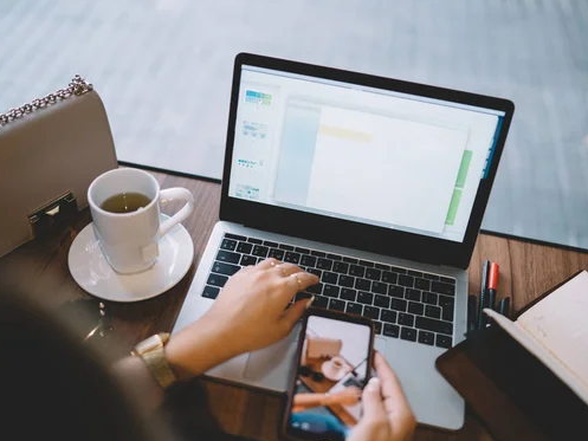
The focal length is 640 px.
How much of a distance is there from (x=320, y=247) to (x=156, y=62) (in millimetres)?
1286

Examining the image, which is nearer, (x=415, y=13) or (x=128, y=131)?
(x=128, y=131)

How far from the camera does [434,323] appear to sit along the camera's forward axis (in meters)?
0.90

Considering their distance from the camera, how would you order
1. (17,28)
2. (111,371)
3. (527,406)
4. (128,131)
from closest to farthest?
(111,371) < (527,406) < (128,131) < (17,28)

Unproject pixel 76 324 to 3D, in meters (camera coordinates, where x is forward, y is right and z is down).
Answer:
(0.83, -0.28, 0.14)

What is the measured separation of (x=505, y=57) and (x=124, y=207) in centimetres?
178

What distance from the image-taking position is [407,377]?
83 centimetres

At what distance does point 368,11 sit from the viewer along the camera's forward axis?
243 cm

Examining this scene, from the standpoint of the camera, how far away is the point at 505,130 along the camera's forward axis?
2.80 ft

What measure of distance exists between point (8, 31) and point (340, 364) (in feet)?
5.95

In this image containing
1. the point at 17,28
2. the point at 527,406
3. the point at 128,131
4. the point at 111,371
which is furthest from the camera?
the point at 17,28

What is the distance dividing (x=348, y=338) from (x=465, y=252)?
0.24m

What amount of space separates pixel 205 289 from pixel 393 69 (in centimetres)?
147

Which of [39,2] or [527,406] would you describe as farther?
[39,2]

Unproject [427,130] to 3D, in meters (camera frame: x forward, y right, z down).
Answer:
(0.88, 0.18, -0.12)

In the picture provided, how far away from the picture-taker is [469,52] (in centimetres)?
227

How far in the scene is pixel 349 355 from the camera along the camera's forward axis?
0.81 m

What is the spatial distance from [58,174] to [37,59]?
4.04ft

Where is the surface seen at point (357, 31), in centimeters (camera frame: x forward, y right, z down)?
(232, 23, -68)

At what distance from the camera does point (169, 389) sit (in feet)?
2.62

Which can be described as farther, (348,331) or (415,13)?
(415,13)

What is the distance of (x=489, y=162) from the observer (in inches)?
34.5

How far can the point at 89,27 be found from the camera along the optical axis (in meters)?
2.15
